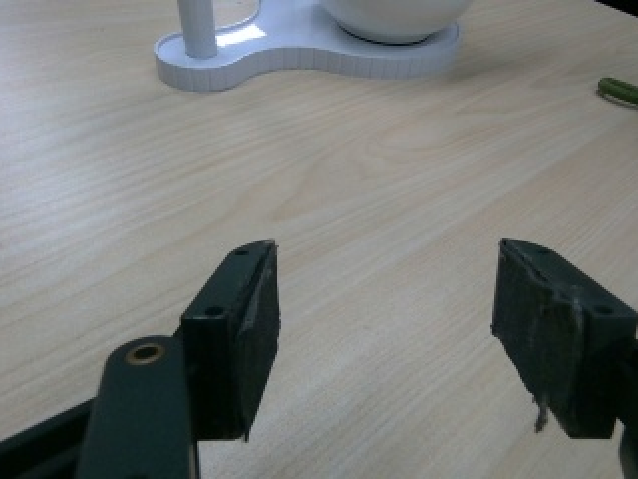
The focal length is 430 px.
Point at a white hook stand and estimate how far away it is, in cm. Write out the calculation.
Position in the image: (292, 38)
Edge pixels: (156, 45), (457, 45)
Apparent size = 457 - 156 = 301 px
Real size: about 21.7 cm
Distance = focal length * real size / apparent size = 430 * 21.7 / 301 = 31.0 cm
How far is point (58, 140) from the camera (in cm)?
22.2
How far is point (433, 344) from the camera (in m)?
0.167
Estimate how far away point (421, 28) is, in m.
0.300
